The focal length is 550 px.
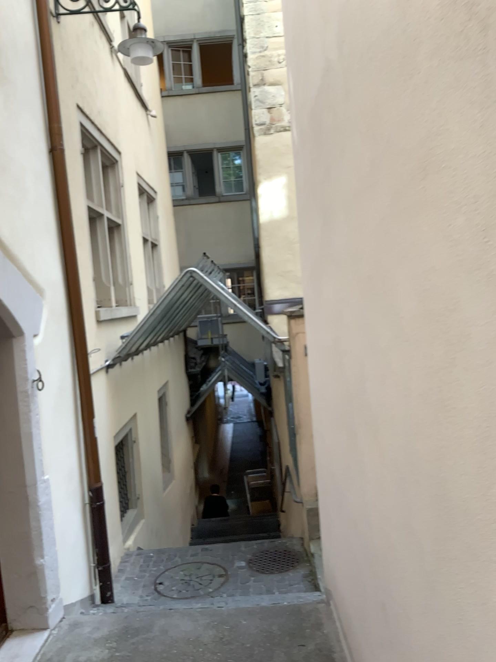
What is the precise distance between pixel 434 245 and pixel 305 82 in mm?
2061

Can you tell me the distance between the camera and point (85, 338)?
4.38 metres

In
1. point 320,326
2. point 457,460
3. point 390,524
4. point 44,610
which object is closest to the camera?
point 457,460

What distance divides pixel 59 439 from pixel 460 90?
11.7 ft

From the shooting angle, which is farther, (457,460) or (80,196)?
(80,196)

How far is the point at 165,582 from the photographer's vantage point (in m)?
4.34

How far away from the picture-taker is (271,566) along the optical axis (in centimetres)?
463

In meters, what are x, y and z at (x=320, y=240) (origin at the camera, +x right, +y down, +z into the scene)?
(0.35, -0.44, 2.75)

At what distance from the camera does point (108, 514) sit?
15.0ft

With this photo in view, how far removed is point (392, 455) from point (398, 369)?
0.30 meters

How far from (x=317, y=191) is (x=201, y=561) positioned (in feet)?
11.9

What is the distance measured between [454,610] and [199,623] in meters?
2.59

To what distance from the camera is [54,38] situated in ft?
13.5

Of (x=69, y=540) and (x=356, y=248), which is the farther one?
(x=69, y=540)

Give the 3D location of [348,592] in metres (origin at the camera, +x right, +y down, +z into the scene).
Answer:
(0.47, 1.25, 2.63)

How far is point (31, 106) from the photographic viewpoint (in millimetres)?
3494

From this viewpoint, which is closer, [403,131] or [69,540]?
[403,131]

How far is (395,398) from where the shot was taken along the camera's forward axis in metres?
1.60

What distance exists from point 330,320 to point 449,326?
1.49m

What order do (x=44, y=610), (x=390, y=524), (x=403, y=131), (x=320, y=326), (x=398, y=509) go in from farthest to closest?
(x=44, y=610) → (x=320, y=326) → (x=390, y=524) → (x=398, y=509) → (x=403, y=131)

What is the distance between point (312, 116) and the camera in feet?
9.03

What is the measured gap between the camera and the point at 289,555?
494 cm

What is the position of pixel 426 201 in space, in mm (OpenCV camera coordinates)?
(387, -278, 1211)
